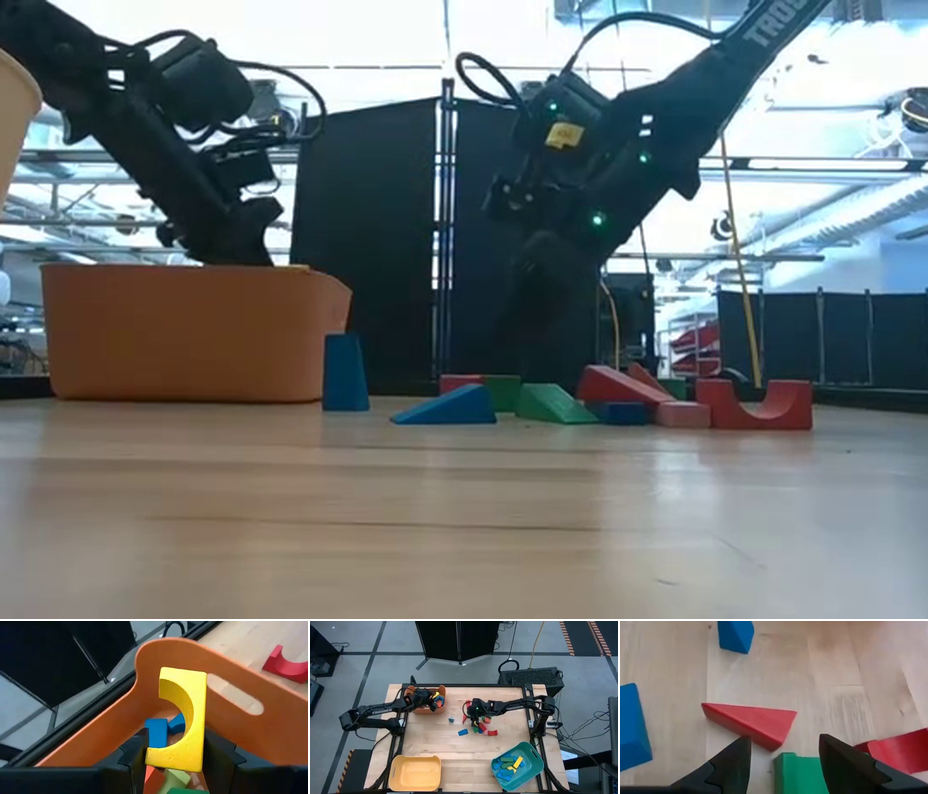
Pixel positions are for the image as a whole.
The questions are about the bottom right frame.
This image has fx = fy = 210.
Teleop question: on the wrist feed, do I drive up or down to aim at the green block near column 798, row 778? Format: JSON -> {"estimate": "down"}
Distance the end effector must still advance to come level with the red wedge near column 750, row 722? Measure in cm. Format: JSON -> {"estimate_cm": 3}
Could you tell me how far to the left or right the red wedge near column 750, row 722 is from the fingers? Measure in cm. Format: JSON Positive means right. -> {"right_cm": -2}
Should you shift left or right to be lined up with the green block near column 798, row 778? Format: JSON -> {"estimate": "right"}
